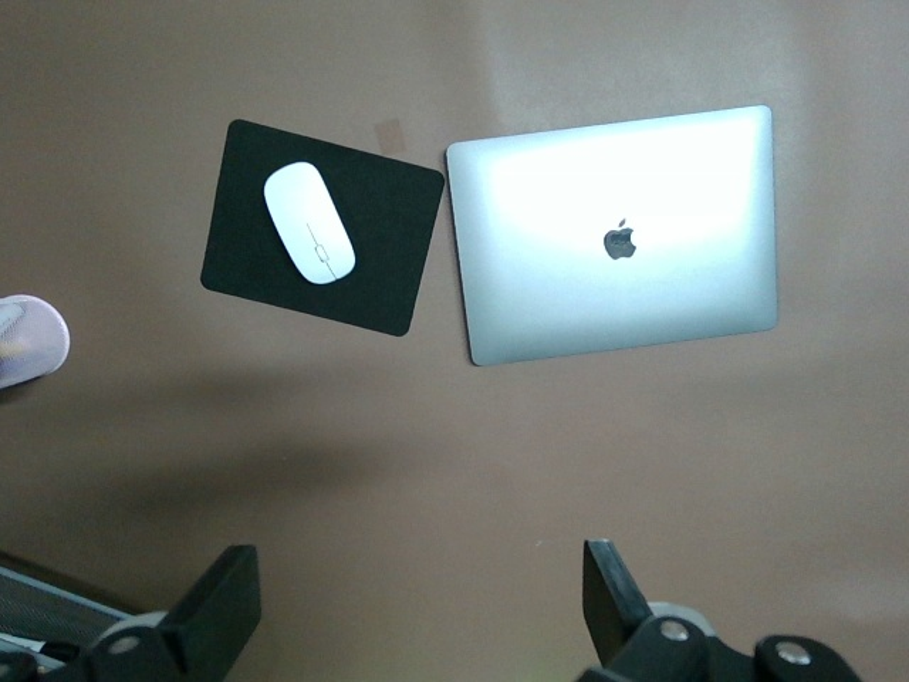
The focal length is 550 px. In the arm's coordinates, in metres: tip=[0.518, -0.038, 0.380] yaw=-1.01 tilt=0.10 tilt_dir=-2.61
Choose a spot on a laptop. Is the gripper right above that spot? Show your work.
Laptop: pixel (617, 235)
Where the gripper would land: (449, 337)
Offset right in the picture: about 0.160 m
Offset up in the picture: about 0.095 m
Picture right, in the arm's axes = (cos(yaw), sin(yaw)) = (cos(-1.01), sin(-1.01)) = (0.532, -0.847)
Picture up, in the arm's axes = (-sin(yaw), cos(yaw)) = (0.847, 0.532)
Move = offset right * picture right + offset up * picture up = 0.160 * (0.532, -0.847) + 0.095 * (0.847, 0.532) = (0.166, -0.085) m
New position = tip + move = (0.518, -0.038) + (0.166, -0.085) = (0.684, -0.123) m
Distance to move = sqrt(0.166^2 + (-0.085)^2) = 0.186 m
Lined up (within 0.02 m)? 0.186 >= 0.02, so no
